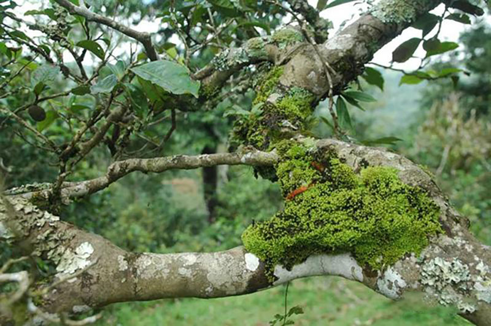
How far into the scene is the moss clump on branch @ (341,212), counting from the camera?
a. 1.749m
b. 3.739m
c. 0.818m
c.

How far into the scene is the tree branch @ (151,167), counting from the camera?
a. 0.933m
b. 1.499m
a.

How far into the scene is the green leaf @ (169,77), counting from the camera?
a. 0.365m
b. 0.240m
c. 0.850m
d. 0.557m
c.

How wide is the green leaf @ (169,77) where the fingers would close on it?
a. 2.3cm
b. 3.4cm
b.

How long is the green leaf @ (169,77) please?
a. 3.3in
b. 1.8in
a.

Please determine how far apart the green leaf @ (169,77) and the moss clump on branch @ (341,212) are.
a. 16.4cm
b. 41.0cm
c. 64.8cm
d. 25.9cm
d.

